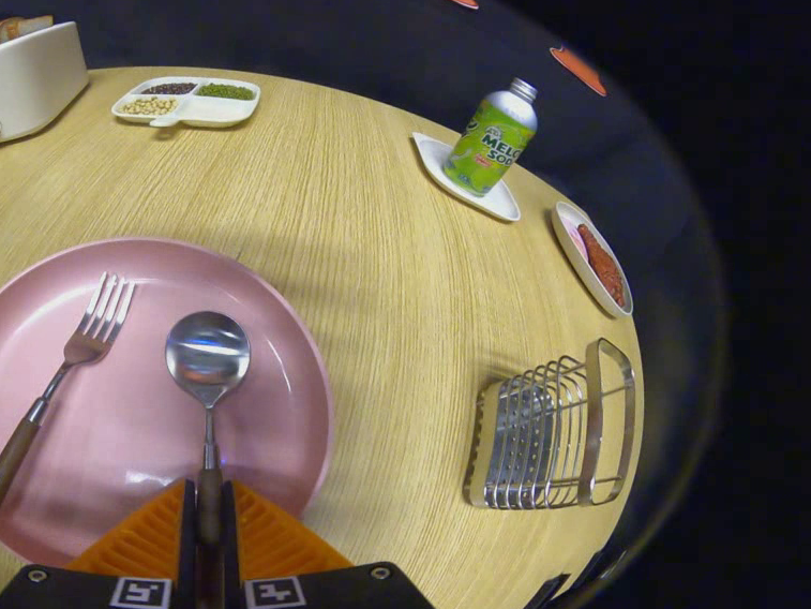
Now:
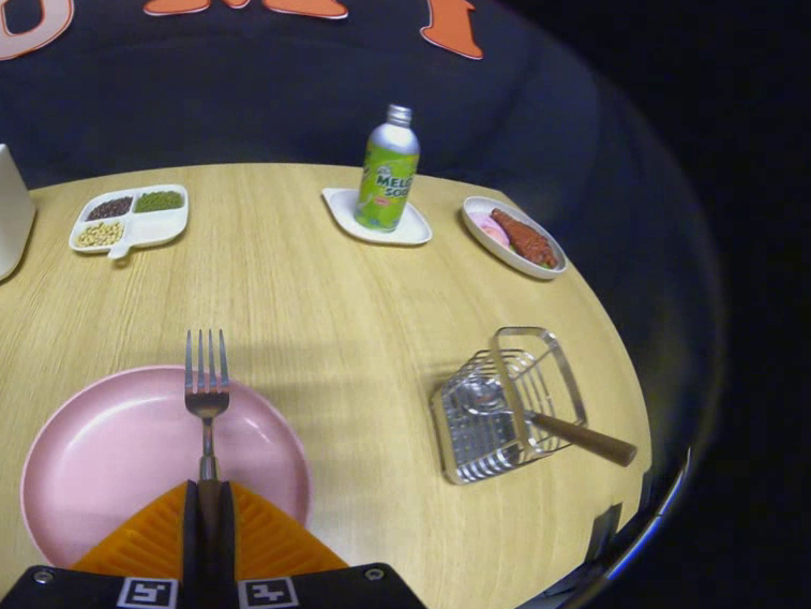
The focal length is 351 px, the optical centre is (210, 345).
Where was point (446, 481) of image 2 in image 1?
[462, 499]
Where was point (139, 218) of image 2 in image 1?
[199, 99]
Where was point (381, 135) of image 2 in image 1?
[500, 99]
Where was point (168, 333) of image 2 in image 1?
[196, 212]
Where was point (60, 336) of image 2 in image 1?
[65, 195]
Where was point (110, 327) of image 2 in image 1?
[127, 195]
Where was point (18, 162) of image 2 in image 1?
[83, 40]
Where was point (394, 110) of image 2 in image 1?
[519, 83]
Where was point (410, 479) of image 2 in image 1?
[430, 481]
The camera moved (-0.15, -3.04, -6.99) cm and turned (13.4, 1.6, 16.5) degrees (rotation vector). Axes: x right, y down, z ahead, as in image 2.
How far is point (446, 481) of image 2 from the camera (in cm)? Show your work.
Same point in image 1: (462, 499)
Lens distortion: too large to triangulate
Depth by eye ≈ 21.2 cm
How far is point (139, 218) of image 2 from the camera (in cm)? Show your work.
Same point in image 1: (199, 99)
Lens distortion: too large to triangulate
Depth by eye ≈ 43.7 cm
